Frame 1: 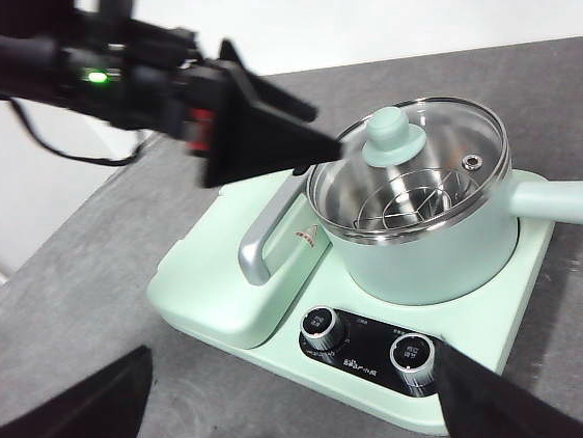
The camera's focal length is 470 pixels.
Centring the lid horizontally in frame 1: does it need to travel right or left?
left

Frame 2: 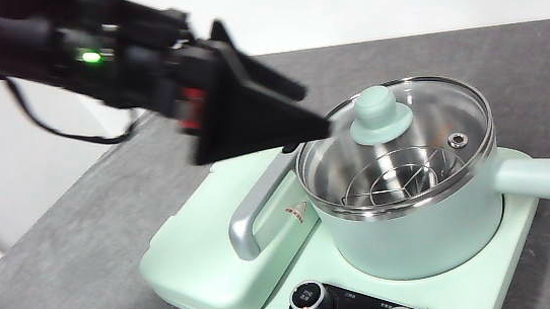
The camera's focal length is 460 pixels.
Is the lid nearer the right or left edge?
right

